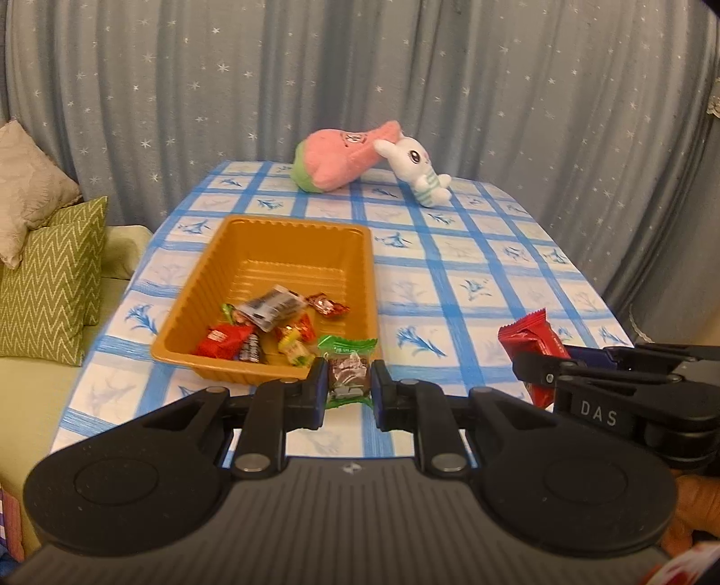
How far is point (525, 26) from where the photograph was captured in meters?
0.641

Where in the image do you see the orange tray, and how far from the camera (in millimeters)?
(287,225), 468 millimeters

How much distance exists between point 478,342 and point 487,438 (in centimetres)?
36.0

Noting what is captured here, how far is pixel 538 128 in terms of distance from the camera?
2.709 ft

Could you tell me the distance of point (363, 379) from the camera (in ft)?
0.454

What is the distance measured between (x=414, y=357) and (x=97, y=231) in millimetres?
903

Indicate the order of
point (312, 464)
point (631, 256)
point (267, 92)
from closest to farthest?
1. point (312, 464)
2. point (267, 92)
3. point (631, 256)

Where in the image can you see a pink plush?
[338,157]

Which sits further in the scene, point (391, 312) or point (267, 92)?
point (267, 92)

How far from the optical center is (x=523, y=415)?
7.8cm

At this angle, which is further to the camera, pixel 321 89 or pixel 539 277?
pixel 321 89

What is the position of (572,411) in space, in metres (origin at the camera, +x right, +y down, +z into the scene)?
(0.106, 0.061, 0.127)

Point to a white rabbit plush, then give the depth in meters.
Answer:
(416, 168), 0.635 meters

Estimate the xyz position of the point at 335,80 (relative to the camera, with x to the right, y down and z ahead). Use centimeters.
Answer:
(-4.3, -56.5, 81.0)

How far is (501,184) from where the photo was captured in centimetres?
97.0

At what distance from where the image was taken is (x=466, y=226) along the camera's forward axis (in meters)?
0.654

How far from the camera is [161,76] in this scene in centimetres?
68.1

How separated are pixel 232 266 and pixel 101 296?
706 millimetres

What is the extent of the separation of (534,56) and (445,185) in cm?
54.3

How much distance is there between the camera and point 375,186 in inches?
30.18

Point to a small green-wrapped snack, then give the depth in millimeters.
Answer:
(346, 365), 143 millimeters
